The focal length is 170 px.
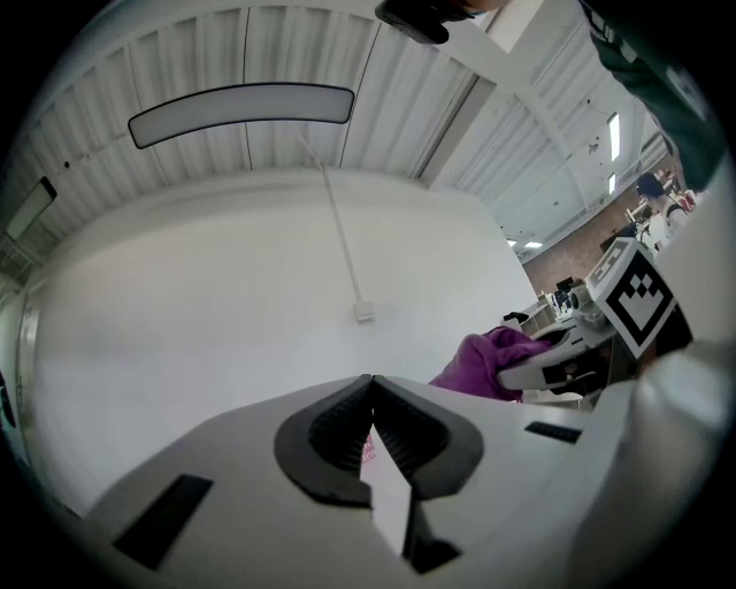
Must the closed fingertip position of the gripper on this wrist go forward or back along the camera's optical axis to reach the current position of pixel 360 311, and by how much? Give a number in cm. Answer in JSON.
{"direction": "forward", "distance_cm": 65.9}

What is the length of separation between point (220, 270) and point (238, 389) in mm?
549

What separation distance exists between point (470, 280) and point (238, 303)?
140.6 centimetres

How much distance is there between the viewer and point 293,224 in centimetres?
91.2

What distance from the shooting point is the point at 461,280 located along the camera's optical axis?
1.11m

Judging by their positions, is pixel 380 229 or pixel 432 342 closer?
pixel 432 342

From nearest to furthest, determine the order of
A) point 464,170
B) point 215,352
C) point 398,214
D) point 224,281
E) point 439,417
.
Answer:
point 439,417, point 215,352, point 224,281, point 398,214, point 464,170

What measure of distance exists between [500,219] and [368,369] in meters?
3.59

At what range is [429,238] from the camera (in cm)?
119.1

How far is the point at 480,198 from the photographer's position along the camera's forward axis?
2.06 m

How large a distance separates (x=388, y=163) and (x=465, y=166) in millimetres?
922

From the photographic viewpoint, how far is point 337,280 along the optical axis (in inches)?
33.35

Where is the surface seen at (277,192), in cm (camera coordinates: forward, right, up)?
(98.6, -59.9, 66.2)

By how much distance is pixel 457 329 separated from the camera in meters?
0.93

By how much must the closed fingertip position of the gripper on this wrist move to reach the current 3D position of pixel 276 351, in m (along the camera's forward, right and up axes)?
(0.528, -0.379, -0.187)

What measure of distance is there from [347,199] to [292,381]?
113.4cm

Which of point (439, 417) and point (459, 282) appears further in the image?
point (459, 282)

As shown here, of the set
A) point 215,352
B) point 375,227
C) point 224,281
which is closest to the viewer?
point 215,352

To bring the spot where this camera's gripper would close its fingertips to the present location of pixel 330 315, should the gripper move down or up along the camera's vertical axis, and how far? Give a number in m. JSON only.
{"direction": "down", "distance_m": 0.052}

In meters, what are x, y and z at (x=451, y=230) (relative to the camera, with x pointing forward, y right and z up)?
(1.339, 0.700, 0.520)

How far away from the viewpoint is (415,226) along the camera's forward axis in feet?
3.95

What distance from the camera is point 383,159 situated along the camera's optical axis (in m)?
1.32

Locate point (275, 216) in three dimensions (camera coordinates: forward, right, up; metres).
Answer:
(0.901, -0.542, 0.442)

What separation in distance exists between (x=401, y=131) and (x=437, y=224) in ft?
2.74

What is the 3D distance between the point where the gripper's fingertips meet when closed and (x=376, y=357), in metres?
0.68

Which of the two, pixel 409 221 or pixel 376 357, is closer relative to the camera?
pixel 376 357

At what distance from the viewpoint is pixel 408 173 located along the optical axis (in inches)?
59.52
